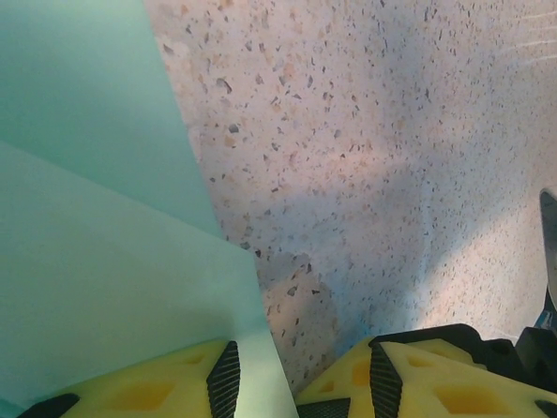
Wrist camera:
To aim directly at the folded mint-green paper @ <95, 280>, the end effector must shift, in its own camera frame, up.
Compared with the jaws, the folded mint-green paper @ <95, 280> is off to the left.
